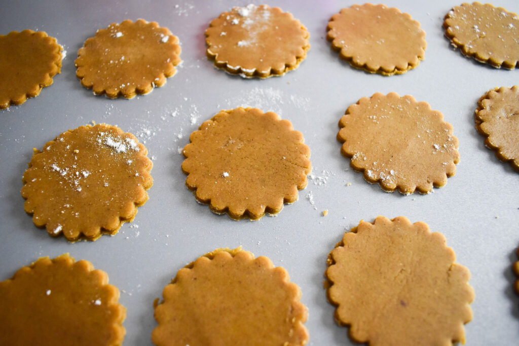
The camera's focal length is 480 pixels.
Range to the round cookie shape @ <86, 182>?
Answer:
224 millimeters.
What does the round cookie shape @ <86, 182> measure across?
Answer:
63 millimeters wide.
